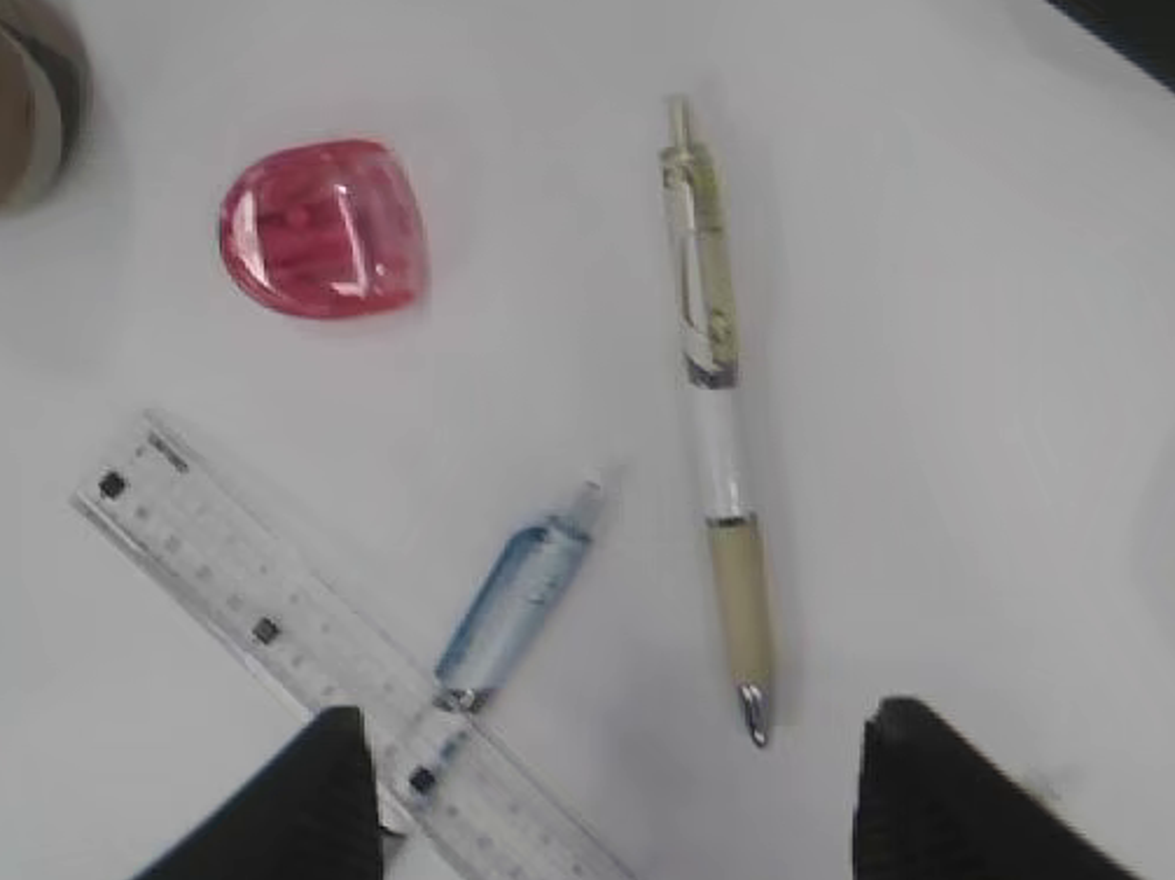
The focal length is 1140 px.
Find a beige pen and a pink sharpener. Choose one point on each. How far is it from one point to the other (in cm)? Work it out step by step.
Beige pen: pixel (718, 425), depth: about 26.5 cm
Pink sharpener: pixel (328, 229), depth: about 25.2 cm
Offset in the image plane: about 9.6 cm
Depth offset = 26.5 - 25.2 = 1.3 cm
Total distance = sqrt(offset in the image plane^2 + depth offset^2) = sqrt(9.6^2 + 1.3^2) = 9.7 cm
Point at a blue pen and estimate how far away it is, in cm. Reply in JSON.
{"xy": [526, 608], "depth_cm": 26.9}
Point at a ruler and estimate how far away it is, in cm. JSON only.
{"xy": [349, 678], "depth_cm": 28.0}
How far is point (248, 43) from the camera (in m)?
0.265
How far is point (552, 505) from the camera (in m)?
0.274
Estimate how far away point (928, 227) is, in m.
0.266
